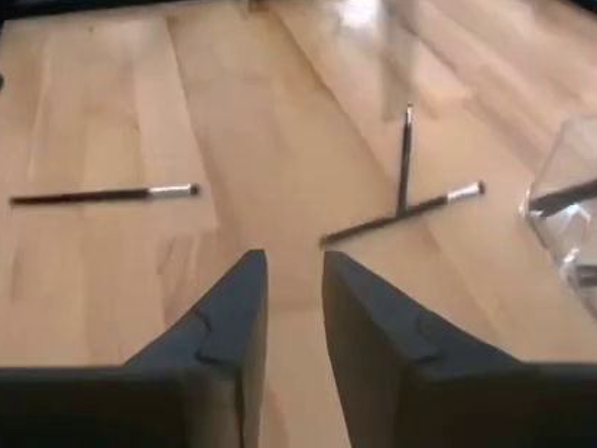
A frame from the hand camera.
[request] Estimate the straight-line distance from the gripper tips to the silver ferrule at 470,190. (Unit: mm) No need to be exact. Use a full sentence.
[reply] The silver ferrule at 470,190 is located 289 mm from the end effector's fingertips.
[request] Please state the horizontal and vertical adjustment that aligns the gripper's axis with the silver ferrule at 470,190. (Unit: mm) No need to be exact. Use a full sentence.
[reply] The sideways and vertical offset from the gripper's axis to the silver ferrule at 470,190 is 153 mm right and 67 mm down.
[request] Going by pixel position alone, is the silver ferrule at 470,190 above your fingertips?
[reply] Yes.
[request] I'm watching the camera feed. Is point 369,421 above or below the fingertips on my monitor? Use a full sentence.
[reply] In the picture, point 369,421 is below the fingertips.
